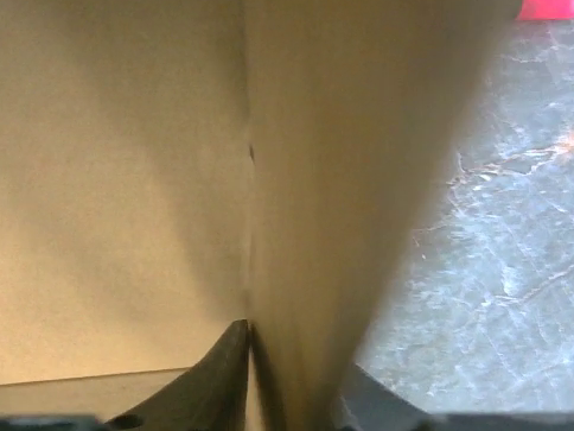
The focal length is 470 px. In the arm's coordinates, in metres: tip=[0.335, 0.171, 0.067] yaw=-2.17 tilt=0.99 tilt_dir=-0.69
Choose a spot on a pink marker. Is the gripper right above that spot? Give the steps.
Pink marker: at (549, 0)
Going straight down, the gripper lands at: (261, 330)
Error right in the image ~ 0.136 m
Error up in the image ~ 0.156 m
Image right, in the arm's axes = (cos(yaw), sin(yaw)) = (cos(-2.17), sin(-2.17)) = (-0.564, -0.826)
Image up, in the arm's axes = (-sin(yaw), cos(yaw)) = (0.826, -0.564)
Move = error right * image right + error up * image up = 0.136 * (-0.564, -0.826) + 0.156 * (0.826, -0.564) = (0.052, -0.200) m
Goal = tip + move = (0.335, 0.171) + (0.052, -0.200) = (0.387, -0.029) m
Distance to move = sqrt(0.052**2 + (-0.200)**2) = 0.207 m
Lined up (within 0.02 m)? 0.207 >= 0.02, so no
